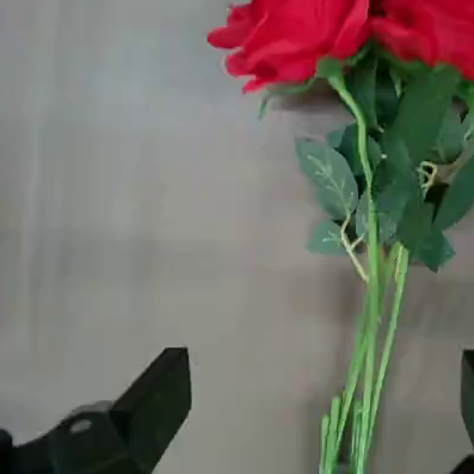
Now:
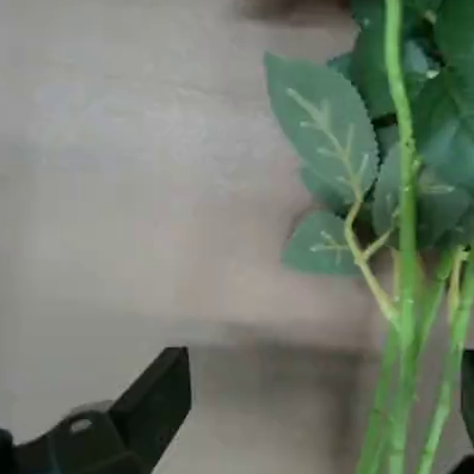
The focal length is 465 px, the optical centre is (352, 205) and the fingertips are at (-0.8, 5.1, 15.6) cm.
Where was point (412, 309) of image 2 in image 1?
[376, 276]
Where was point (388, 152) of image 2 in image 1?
[362, 192]
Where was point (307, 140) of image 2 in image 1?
[319, 181]
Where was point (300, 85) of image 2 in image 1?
[315, 154]
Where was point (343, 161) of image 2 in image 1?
[339, 195]
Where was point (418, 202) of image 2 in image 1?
[377, 220]
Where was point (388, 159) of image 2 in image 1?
[363, 196]
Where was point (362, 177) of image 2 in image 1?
[350, 204]
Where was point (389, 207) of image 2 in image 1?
[364, 221]
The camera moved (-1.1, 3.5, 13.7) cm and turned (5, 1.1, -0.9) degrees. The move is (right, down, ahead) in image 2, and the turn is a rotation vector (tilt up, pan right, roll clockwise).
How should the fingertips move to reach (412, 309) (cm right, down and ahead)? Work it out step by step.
In image 1: (376, 276)
Lens distortion: small
Corrected for the turn = (376, 276) rotated by (-5, -1.1, 0.9) degrees = (366, 318)
Parallax in x = 366 - 412 = -46 px
Pixels from centre = 366 - 352 = 14 px
Depth = (focal length * move right - pixels from centre * move ahead) / parallax = (465 * (-1.1) - 14 * 13.7) / (-46) = (-511.5 - 191.8) / (-46) = -703.3 / (-46) = 15.3 cm
Right of the camera = (x - centre x) * depth / focal length = (412 - 352) * 15.3 / 465 = 2.0 cm
Down from the camera = (y - centre y) * depth / focal length = (309 - 205) * 15.3 / 465 = 3.4 cm
Offset = (right, down, depth) - fingertips = (2.0, 3.4, 15.3) - (-0.8, 5.1, 15.6) = (2.8, -1.7, -0.3) cm
If I closed now, would that point be between the fingertips? maybe
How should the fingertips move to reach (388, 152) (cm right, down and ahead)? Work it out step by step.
In image 1: (362, 192)
Lens distortion: small
Corrected for the turn = (362, 192) rotated by (-5, -1.1, 0.9) degrees = (353, 233)
Parallax in y = 233 - 152 = 81 px
Pixels from centre = 233 - 205 = 28 px
Depth = (focal length * move down - pixels from centre * move ahead) / parallax = (465 * 3.5 - 28 * 13.7) / 81 = (1627.5 - 383.6) / 81 = 1243.9 / 81 = 15.4 cm
Right of the camera = (x - centre x) * depth / focal length = (388 - 352) * 15.4 / 465 = 1.2 cm
Down from the camera = (y - centre y) * depth / focal length = (152 - 205) * 15.4 / 465 = -1.8 cm
Offset = (right, down, depth) - fingertips = (1.2, -1.8, 15.4) - (-0.8, 5.1, 15.6) = (2.0, -6.9, -0.2) cm
If I closed now, would that point be between the fingertips? no
